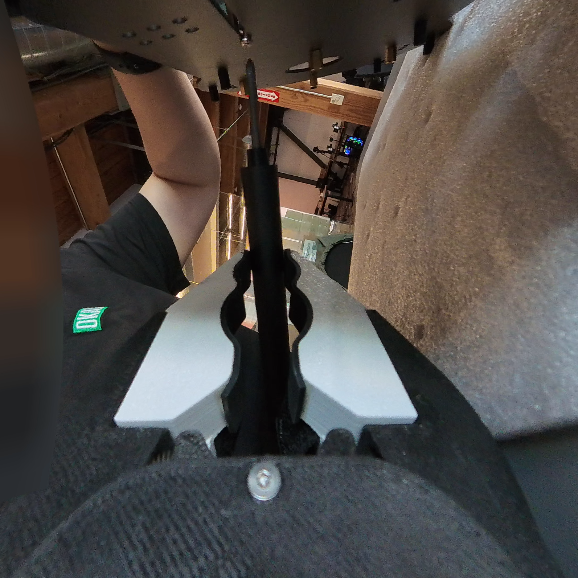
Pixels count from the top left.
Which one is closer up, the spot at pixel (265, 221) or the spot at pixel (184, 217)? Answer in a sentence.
In this photo, of the spot at pixel (265, 221) and the spot at pixel (184, 217), the one closer to the camera is the spot at pixel (265, 221).

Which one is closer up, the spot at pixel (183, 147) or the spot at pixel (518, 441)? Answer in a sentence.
In this photo, of the spot at pixel (183, 147) and the spot at pixel (518, 441), the one closer to the camera is the spot at pixel (518, 441).

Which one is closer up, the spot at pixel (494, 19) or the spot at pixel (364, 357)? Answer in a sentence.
In this photo, of the spot at pixel (494, 19) and the spot at pixel (364, 357), the one closer to the camera is the spot at pixel (364, 357).

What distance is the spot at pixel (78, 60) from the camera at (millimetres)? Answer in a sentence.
The camera is separated from the spot at pixel (78, 60) by 1978 mm.

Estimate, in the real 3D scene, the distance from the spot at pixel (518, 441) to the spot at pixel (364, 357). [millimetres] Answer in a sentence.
The spot at pixel (364, 357) lies at a distance from the spot at pixel (518, 441) of about 34 mm.

